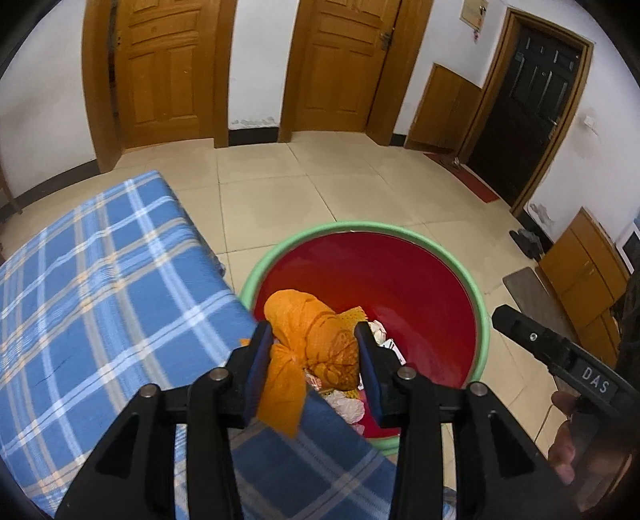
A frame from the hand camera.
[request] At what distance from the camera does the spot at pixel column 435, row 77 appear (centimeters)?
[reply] 141.4cm
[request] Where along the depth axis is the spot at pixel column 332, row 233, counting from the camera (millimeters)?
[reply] 282mm
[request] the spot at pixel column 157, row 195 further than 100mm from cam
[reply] yes
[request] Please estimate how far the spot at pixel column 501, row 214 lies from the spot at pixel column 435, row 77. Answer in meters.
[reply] 1.280m
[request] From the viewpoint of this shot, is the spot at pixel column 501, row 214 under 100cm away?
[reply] no
